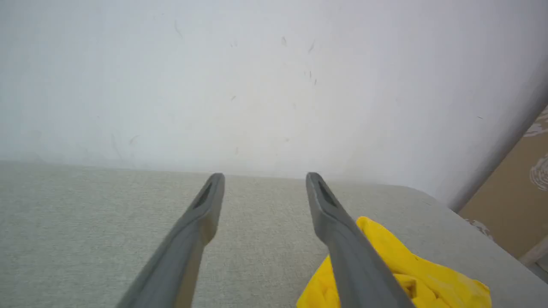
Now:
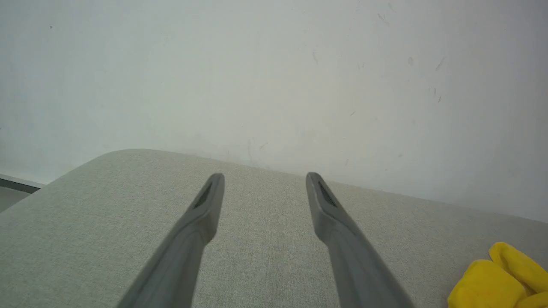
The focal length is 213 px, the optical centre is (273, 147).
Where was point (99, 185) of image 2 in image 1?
out of view
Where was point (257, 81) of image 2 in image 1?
[108, 58]
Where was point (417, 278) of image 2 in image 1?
[274, 277]
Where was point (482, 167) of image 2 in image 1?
[357, 145]
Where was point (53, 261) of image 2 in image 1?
out of view
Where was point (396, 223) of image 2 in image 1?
[268, 213]
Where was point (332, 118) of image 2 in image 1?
[213, 104]
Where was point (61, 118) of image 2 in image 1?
out of view
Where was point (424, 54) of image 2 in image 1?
[299, 35]
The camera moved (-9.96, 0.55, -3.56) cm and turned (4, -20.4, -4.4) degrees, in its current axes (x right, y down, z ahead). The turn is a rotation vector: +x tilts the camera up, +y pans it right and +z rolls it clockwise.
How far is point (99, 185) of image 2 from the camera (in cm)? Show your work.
In image 1: out of view, so can't triangulate
Depth by eye ≈ 31.9 cm
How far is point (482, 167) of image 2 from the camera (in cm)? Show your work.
In image 1: (357, 145)
Lens distortion: too large to triangulate
Depth by eye ≈ 53.3 cm
